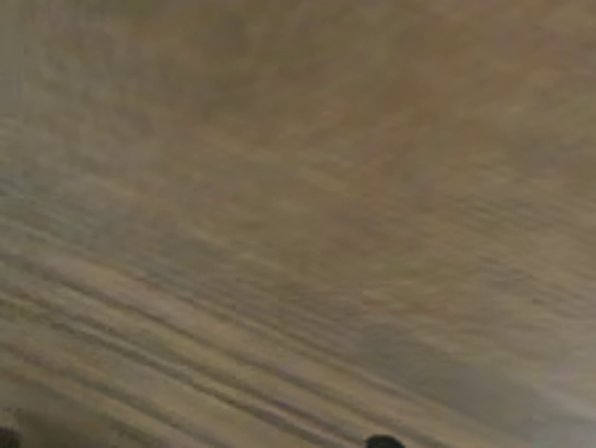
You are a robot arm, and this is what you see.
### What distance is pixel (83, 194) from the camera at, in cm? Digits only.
15.9

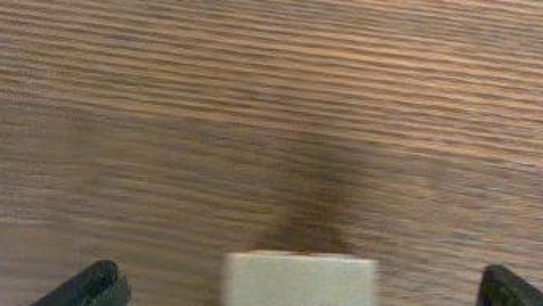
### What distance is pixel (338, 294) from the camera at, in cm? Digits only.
10.8

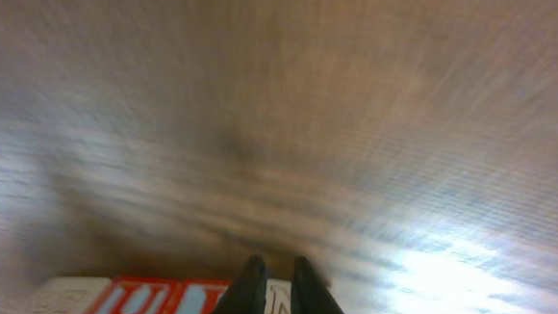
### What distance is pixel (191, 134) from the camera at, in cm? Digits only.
12.0

